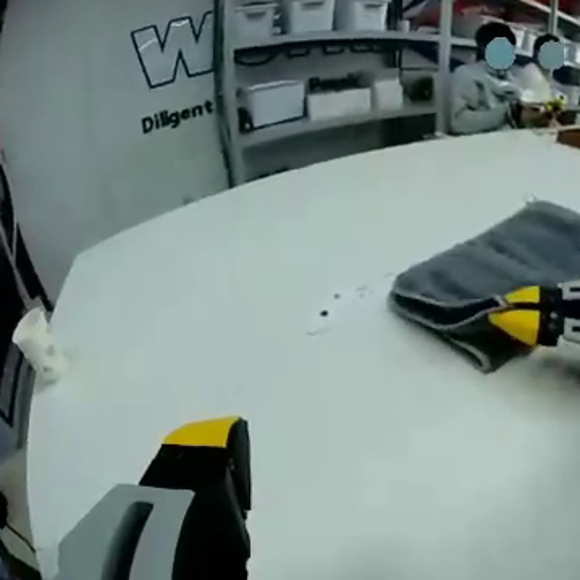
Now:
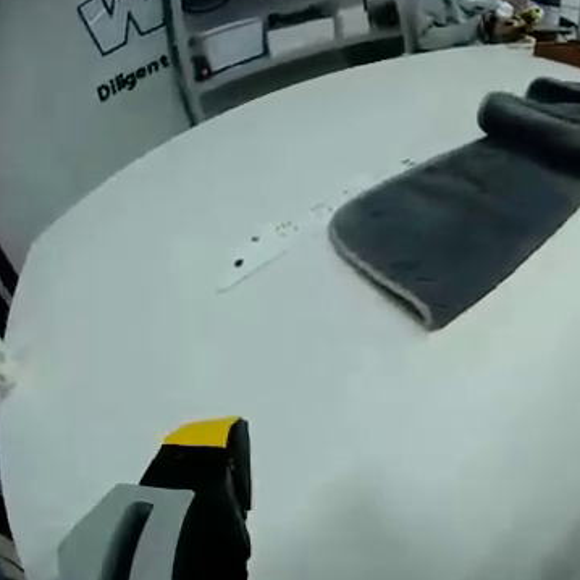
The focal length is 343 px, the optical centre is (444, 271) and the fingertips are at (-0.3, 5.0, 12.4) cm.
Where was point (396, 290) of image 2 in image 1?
[459, 342]
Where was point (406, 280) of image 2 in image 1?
[466, 336]
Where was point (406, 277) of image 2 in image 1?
[466, 333]
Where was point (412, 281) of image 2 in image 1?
[471, 337]
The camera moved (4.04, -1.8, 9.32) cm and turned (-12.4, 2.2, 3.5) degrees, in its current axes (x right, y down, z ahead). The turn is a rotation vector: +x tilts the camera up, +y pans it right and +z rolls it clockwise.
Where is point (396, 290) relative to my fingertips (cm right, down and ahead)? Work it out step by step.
In image 1: (459, 342)
Lens distortion: small
Corrected for the turn = (459, 342) rotated by (12.4, -2.2, -3.5) degrees = (448, 266)
Shift in x = 448 - 396 = 52 px
Pixels from centre = 448 - 444 = 4 px
Depth = (focal length * move right - pixels from centre * move ahead) / shift = (343 * 4.04 - 4 * 9.32) / 52 = (1385.72 - 37.28) / 52 = 1348.44 / 52 = 25.9 cm
Right of the camera = (x - centre x) * depth / focal length = (396 - 444) * 25.9 / 343 = -3.6 cm
Down from the camera = (y - centre y) * depth / focal length = (290 - 271) * 25.9 / 343 = 1.4 cm
Offset = (right, down, depth) - fingertips = (-3.6, 1.4, 25.9) - (-0.3, 5.0, 12.4) = (-3.3, -3.6, 13.5) cm
Is that point where the fingertips would close? no
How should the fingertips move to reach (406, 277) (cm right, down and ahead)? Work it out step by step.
In image 1: (466, 333)
Lens distortion: small
Corrected for the turn = (466, 333) rotated by (12.4, -2.2, -3.5) degrees = (454, 257)
Shift in x = 454 - 406 = 48 px
Pixels from centre = 454 - 444 = 10 px
Depth = (focal length * move right - pixels from centre * move ahead) / shift = (343 * 4.04 - 10 * 9.32) / 48 = (1385.72 - 93.2) / 48 = 1292.52 / 48 = 26.9 cm
Right of the camera = (x - centre x) * depth / focal length = (406 - 444) * 26.9 / 343 = -3.0 cm
Down from the camera = (y - centre y) * depth / focal length = (277 - 271) * 26.9 / 343 = 0.5 cm
Offset = (right, down, depth) - fingertips = (-3.0, 0.5, 26.9) - (-0.3, 5.0, 12.4) = (-2.7, -4.5, 14.5) cm
Is that point where the fingertips would close? no
